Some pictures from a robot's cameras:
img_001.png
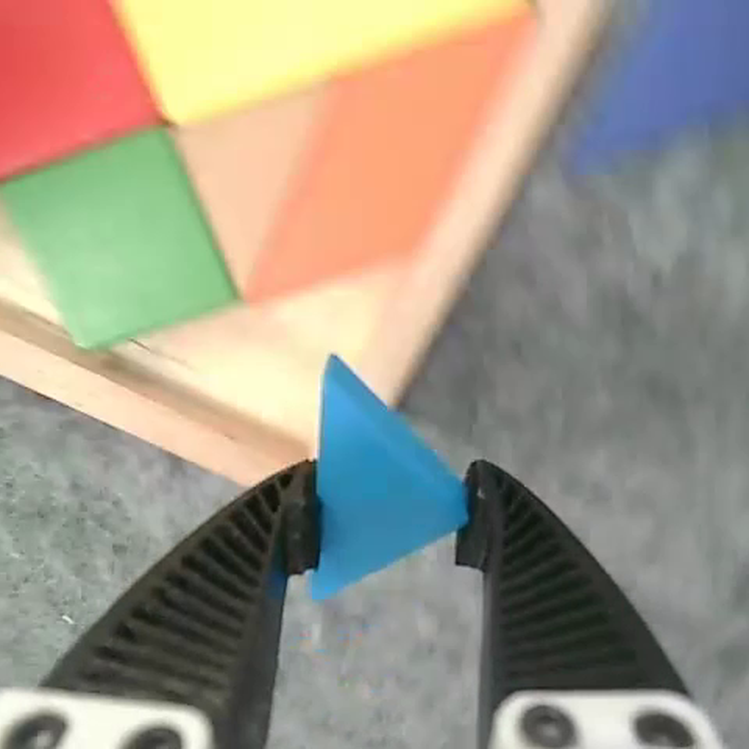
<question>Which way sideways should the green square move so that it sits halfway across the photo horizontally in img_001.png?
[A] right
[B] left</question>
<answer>A</answer>
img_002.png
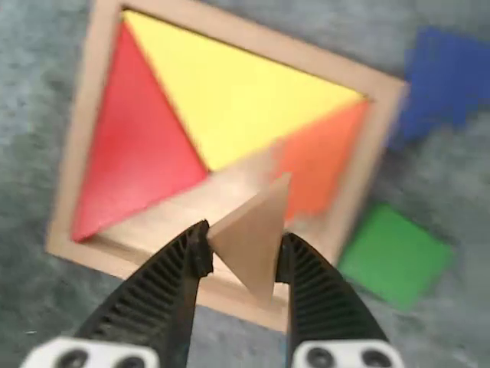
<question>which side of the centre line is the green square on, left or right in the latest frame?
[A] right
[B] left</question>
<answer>A</answer>
